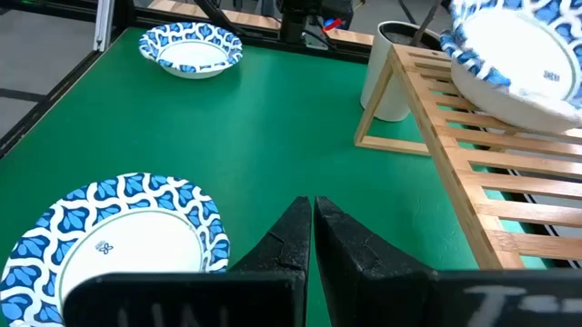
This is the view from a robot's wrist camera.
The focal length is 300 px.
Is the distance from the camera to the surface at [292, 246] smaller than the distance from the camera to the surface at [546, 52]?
yes

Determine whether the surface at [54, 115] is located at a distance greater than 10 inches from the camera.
yes

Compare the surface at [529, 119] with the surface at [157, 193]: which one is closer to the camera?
the surface at [529, 119]

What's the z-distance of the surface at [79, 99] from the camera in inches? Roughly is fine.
approx. 18 inches

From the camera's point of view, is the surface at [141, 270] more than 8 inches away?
yes

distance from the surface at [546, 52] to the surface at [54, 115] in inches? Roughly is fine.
approx. 24 inches

